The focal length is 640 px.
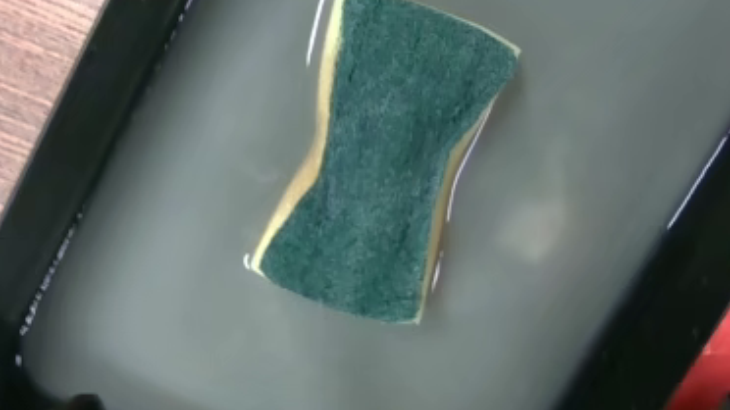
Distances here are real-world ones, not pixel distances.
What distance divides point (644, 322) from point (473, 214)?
6.8 centimetres

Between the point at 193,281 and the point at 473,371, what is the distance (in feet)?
0.325

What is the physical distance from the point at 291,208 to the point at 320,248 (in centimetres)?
1.9

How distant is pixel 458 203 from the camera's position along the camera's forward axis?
8.17 inches

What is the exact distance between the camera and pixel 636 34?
19.8 centimetres

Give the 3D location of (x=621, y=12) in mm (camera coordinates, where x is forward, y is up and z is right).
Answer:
(197, 61, 82)

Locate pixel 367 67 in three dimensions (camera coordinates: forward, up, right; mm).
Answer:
(172, 37, 1)

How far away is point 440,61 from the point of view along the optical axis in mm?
171

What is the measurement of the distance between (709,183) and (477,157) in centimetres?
7.9

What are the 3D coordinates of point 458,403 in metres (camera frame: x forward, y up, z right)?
(0.221, -0.069, 0.033)

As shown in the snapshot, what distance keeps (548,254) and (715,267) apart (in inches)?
2.03

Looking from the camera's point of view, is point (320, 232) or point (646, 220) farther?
point (646, 220)

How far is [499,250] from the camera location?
0.211m

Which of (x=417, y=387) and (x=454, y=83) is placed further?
(x=417, y=387)

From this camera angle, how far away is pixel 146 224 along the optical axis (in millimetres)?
206

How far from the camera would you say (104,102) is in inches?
7.14

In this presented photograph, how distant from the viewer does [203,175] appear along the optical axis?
0.669 ft

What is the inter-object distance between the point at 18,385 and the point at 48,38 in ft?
0.359

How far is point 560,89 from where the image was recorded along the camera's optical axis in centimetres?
20.1

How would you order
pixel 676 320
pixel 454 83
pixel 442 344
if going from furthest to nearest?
pixel 442 344 → pixel 676 320 → pixel 454 83

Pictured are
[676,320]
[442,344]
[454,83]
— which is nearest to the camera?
[454,83]

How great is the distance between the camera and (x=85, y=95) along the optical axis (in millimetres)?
168
